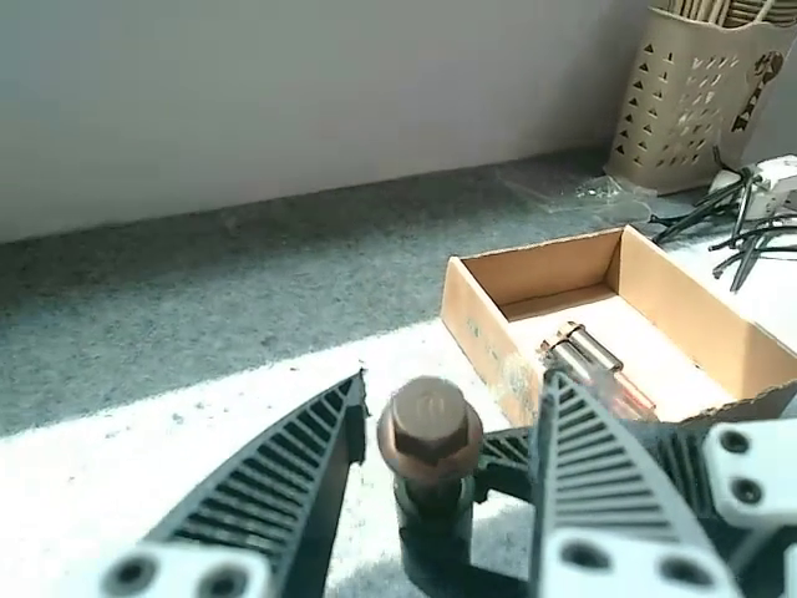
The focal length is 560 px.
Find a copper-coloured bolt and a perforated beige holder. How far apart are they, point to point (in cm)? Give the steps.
Copper-coloured bolt: pixel (430, 432), depth ≈ 9.9 cm
Perforated beige holder: pixel (701, 75), depth ≈ 48.8 cm
Offset in the image plane ≈ 33.7 cm
Depth offset = 48.8 − 9.9 = 38.9 cm
Distance = √(offset in the image plane² + depth offset²) = √(33.7² + 38.9²) = 51.5 cm
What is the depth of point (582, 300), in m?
0.42
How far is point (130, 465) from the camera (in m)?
0.28
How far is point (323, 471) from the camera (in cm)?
9.5
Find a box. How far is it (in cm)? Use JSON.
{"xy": [699, 358], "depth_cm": 37.3}
